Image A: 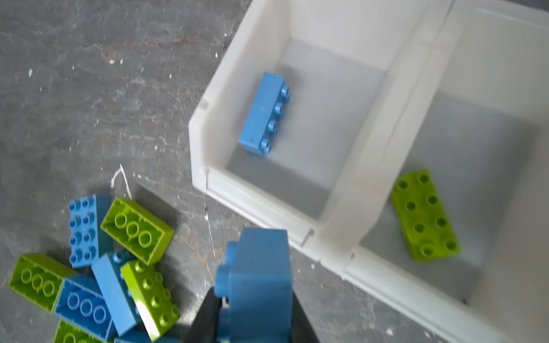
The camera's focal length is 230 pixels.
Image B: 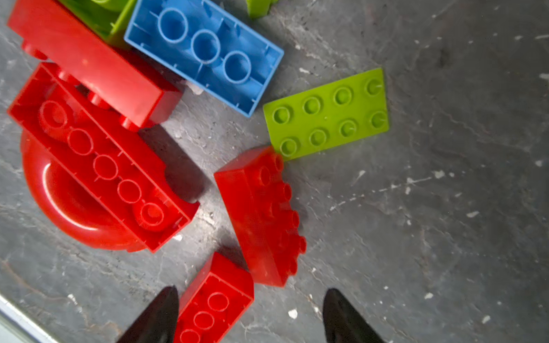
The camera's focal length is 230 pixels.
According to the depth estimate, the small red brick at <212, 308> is 14.0 centimeters from the camera.
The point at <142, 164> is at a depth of 11.3 centimeters.
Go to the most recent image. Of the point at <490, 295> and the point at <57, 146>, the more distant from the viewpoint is the point at <490, 295>.
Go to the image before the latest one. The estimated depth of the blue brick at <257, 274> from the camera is 7.0 centimeters.
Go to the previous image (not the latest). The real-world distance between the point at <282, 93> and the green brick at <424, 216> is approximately 14.3 centimeters.
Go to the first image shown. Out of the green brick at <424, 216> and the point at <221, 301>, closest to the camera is the point at <221, 301>.
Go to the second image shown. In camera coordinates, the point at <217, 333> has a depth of 14.5 centimeters.
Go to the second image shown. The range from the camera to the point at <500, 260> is 17.5 centimeters.
